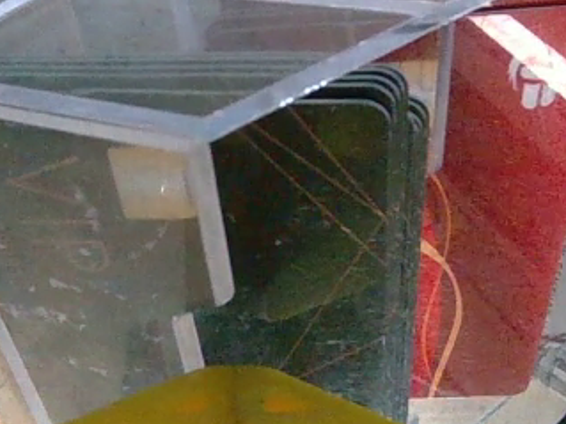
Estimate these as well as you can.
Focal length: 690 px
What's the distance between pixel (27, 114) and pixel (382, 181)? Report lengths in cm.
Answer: The distance is about 4.1 cm.
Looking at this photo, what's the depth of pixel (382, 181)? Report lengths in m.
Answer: It's roughly 0.082 m from the lens.
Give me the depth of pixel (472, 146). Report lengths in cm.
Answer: That's 10.3 cm.
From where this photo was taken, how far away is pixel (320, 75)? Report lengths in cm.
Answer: About 7.0 cm.
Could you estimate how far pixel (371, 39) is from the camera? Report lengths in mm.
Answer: Around 73 mm.
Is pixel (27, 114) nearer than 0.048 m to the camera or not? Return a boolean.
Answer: false
